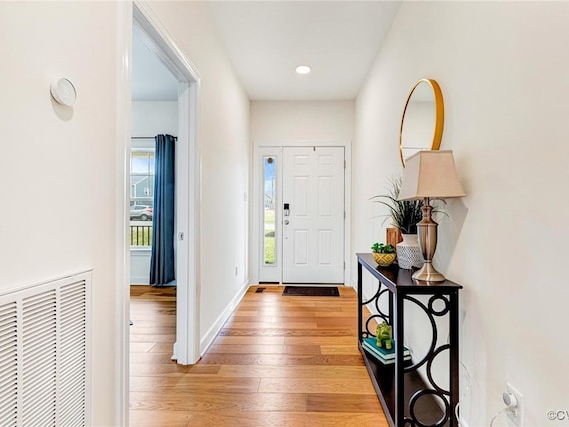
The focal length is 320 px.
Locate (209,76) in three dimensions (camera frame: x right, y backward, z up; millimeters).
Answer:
(-605, -2591, 1107)

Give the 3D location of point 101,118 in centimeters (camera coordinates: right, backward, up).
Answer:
(-69, -121, 36)

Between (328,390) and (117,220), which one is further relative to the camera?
(328,390)

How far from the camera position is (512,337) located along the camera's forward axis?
113 cm

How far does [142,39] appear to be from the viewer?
170cm

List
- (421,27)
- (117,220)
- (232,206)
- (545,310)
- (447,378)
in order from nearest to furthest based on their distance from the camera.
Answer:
(545,310)
(117,220)
(447,378)
(421,27)
(232,206)

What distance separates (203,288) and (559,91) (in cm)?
224

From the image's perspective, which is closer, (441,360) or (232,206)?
(441,360)

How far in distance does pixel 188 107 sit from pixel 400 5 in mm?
1768

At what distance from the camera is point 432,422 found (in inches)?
60.7

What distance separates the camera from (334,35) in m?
2.83

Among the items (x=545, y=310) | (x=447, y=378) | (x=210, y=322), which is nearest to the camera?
(x=545, y=310)

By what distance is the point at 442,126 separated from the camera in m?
1.71

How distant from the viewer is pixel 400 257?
1925mm

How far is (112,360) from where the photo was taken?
128cm

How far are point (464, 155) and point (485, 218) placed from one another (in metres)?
0.35

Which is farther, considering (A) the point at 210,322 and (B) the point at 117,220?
(A) the point at 210,322

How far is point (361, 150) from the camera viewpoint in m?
3.95

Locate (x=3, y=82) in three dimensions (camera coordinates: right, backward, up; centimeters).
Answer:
(-72, -82, 33)

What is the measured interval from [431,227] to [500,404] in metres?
0.74

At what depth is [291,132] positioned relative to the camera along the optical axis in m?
4.51

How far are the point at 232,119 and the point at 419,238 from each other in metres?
2.47

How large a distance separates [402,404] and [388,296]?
3.71ft
